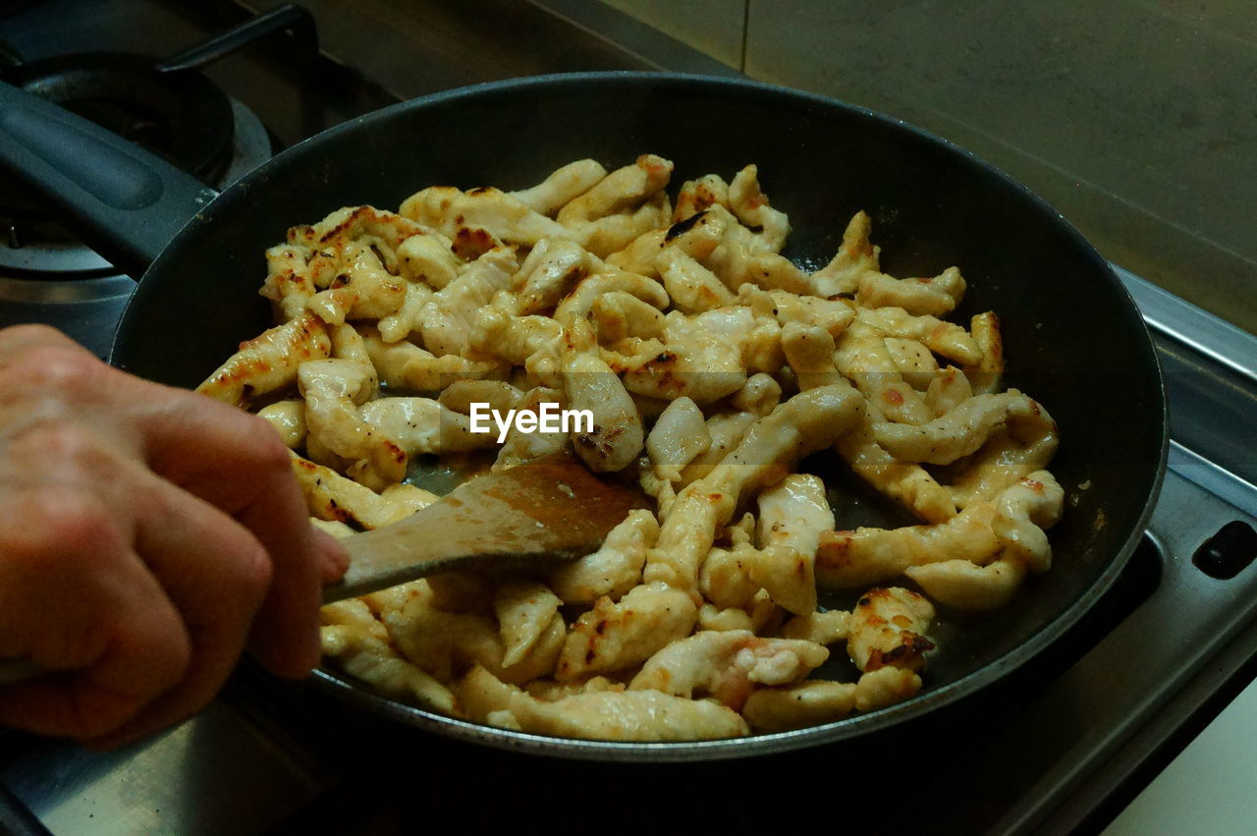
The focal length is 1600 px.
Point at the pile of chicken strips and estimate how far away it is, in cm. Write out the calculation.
Position in the image: (665, 425)
Edges: (225, 362), (1049, 551)
Span in pixels = √((1049 - 225)² + (551 - 362)²) = 845 px
Physical span ≈ 25.1 cm
Depth = focal length · physical span / span in pixels = 1600 · 25.1 / 845 = 47.5 cm
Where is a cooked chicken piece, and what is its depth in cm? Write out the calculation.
Position in the image: (600, 714)
Edges: (459, 696), (748, 729)
Span in pixels = √((748 - 459)² + (729 - 696)²) = 291 px
Physical span ≈ 7.2 cm
Depth = focal length · physical span / span in pixels = 1600 · 7.2 / 291 = 39.6 cm
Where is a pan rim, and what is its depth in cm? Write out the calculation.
Position in the image: (752, 742)
Edges: (187, 229), (1076, 621)
Span in pixels = √((1076 - 187)² + (621 - 229)²) = 972 px
Physical span ≈ 22.4 cm
Depth = focal length · physical span / span in pixels = 1600 · 22.4 / 972 = 36.9 cm
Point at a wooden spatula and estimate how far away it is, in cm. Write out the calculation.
Position in the image: (492, 526)
Edges: (323, 591), (637, 490)
Span in pixels = √((637 - 323)² + (591 - 490)²) = 330 px
Physical span ≈ 8.7 cm
Depth = focal length · physical span / span in pixels = 1600 · 8.7 / 330 = 42.2 cm
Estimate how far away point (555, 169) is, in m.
0.579
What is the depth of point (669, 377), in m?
0.483
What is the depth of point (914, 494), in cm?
46.4
